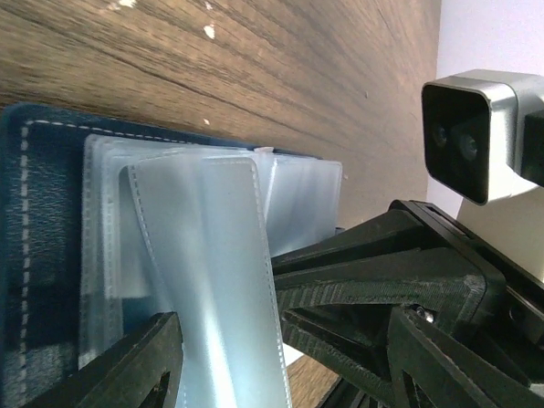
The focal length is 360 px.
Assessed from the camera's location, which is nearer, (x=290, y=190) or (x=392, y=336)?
(x=392, y=336)

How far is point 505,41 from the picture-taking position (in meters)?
0.640

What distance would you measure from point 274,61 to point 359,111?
131 millimetres

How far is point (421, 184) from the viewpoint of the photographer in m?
0.583

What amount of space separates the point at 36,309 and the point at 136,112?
0.054 meters

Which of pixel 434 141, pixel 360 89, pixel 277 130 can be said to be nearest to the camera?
pixel 434 141

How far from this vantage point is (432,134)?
0.474 ft

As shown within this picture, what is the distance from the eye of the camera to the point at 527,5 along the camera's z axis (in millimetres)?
624

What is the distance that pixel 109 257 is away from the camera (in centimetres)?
8.7

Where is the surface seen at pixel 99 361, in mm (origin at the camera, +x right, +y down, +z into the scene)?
(-32, 29, 66)

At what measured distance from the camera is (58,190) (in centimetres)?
8.0

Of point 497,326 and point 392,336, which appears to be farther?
point 497,326

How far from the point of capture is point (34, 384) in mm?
80

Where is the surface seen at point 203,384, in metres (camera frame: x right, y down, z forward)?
(-0.021, 0.054, 0.107)

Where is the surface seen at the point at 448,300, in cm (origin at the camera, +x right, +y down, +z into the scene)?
(5.9, 3.2, 11.6)

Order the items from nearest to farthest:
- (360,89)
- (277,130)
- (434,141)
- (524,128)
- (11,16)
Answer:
(11,16), (524,128), (434,141), (277,130), (360,89)

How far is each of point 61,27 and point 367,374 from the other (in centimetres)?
14.1

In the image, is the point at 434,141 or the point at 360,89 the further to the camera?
the point at 360,89

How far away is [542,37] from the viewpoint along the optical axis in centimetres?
61.3

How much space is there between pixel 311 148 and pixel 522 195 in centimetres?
10.4

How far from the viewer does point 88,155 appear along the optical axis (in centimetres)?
8.4

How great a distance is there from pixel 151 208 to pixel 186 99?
41 millimetres
